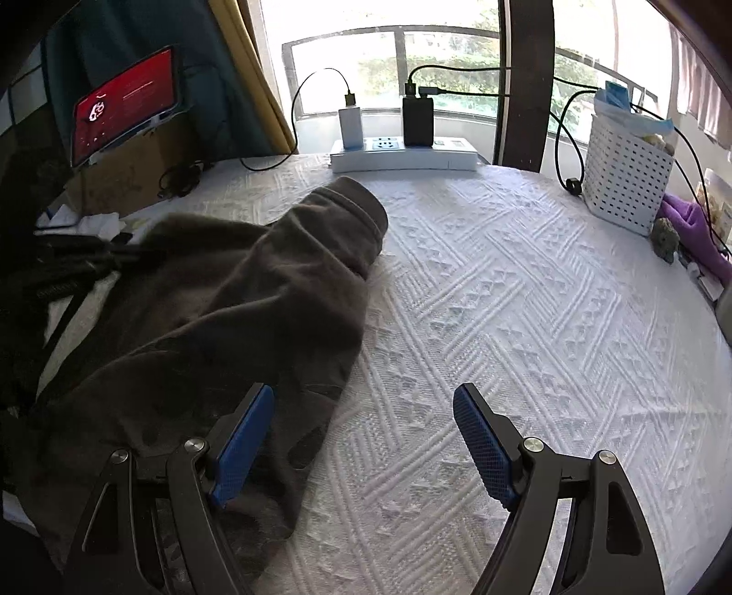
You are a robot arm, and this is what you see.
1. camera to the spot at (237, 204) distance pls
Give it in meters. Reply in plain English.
The spot at (237, 204) sits about 0.300 m away.
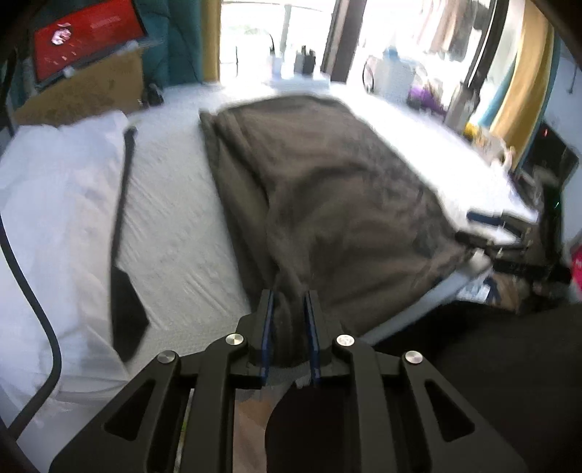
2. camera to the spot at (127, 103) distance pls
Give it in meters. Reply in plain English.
The spot at (127, 103) sits about 0.268 m away.
